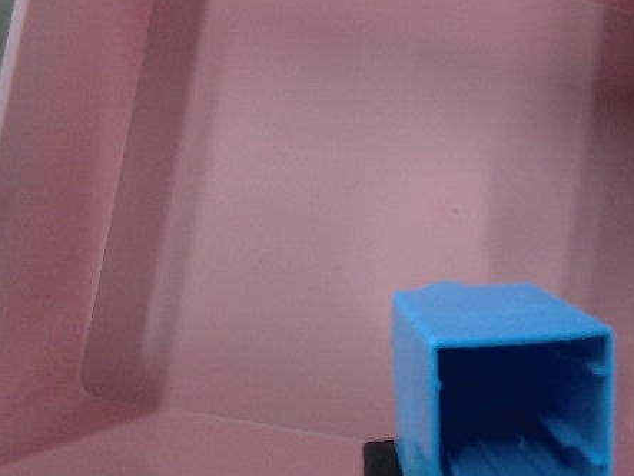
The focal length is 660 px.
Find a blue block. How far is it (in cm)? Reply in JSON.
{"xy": [503, 370], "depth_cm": 16.4}
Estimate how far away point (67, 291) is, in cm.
26.1
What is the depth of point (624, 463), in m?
0.316
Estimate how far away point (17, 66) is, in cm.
19.6
